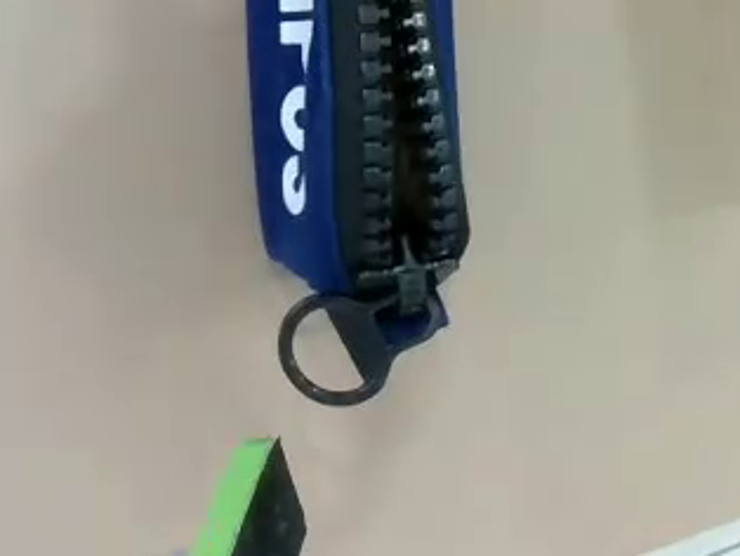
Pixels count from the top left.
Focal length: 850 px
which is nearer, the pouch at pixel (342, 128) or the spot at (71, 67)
The pouch at pixel (342, 128).
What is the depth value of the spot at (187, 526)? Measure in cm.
38.0 centimeters.
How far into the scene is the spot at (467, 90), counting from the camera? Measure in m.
0.349 meters.
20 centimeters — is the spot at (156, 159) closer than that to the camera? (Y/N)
N.
